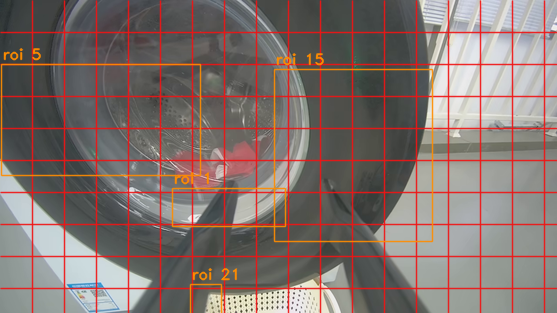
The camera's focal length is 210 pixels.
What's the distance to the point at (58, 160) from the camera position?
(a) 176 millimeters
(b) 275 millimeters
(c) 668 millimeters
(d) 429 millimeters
(b) 275 millimeters
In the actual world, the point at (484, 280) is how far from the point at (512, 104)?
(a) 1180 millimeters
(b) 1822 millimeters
(b) 1822 millimeters
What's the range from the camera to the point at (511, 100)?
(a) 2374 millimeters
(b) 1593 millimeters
(b) 1593 millimeters
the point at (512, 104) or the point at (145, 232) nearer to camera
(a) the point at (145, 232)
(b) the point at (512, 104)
(a) the point at (145, 232)
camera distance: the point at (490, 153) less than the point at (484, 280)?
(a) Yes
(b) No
(b) No
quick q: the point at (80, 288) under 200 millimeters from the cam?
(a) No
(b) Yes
(a) No
